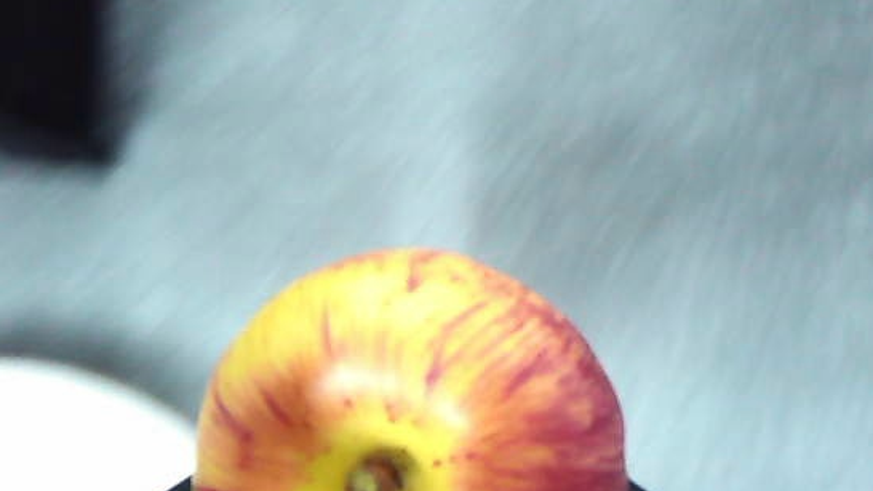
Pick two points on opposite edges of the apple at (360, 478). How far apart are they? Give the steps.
Physical size ≈ 6.1 cm
Endpoints: (192, 489), (623, 462)
Size in the image = √((623 - 192)² + (489 - 462)²) = 432 px
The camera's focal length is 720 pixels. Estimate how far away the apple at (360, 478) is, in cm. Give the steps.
Distance = focal length · physical size / size in the image = 720 · 6.1 / 432 = 10.2 cm
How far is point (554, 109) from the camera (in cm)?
22.5
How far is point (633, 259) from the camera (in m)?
0.224
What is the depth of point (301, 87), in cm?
23.4
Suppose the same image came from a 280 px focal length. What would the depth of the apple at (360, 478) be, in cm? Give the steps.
Distance = focal length · physical size / size in the image = 280 · 6.1 / 432 = 4.0 cm
